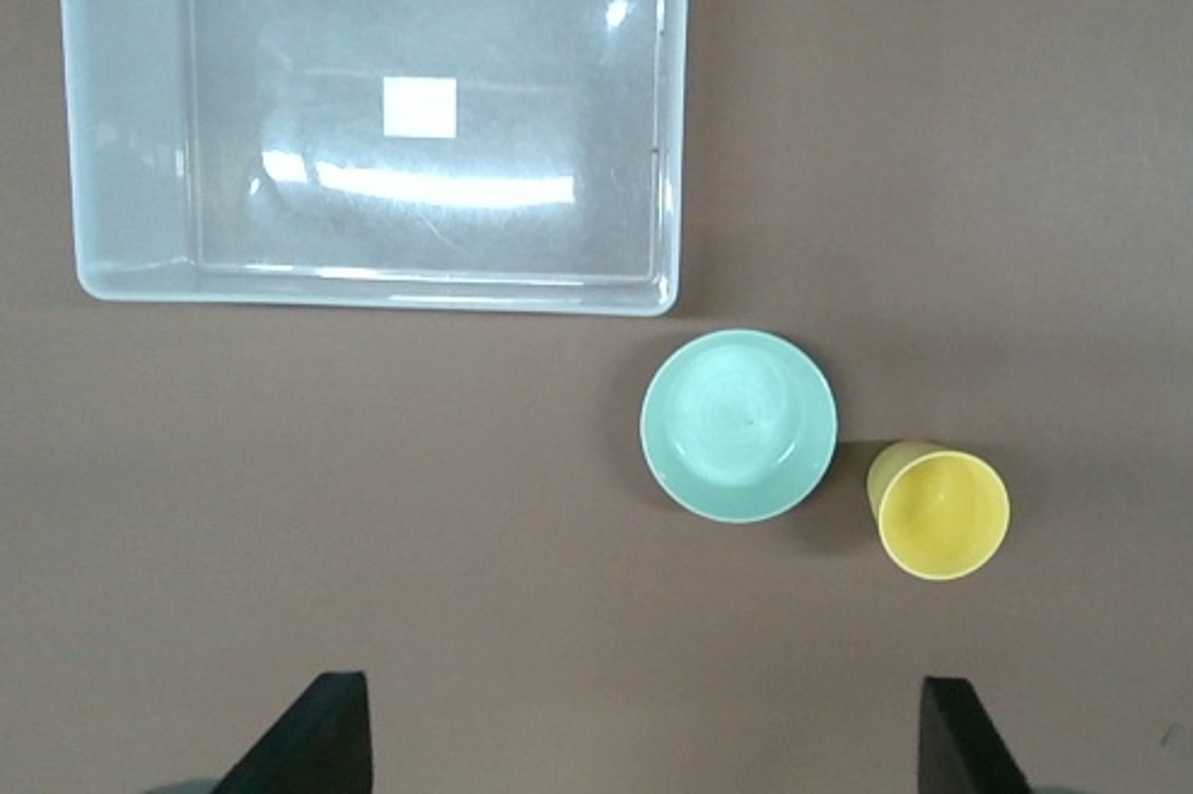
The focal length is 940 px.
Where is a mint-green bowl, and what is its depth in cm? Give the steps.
Location: (740, 406)
Endpoints: (641, 427), (836, 427)
Apparent size = 836 - 641 = 195 px
Actual size ~ 12.2 cm
Depth = focal length * actual size / apparent size = 940 * 12.2 / 195 = 58.8 cm
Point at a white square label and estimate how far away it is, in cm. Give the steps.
Location: (418, 102)
Endpoints: (385, 108), (455, 108)
Apparent size = 455 - 385 = 70 px
Actual size ~ 4.3 cm
Depth = focal length * actual size / apparent size = 940 * 4.3 / 70 = 57.7 cm
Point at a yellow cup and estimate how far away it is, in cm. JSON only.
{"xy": [940, 503], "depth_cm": 58.1}
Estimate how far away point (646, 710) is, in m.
0.633
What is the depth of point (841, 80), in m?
0.586
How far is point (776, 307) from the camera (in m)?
0.604
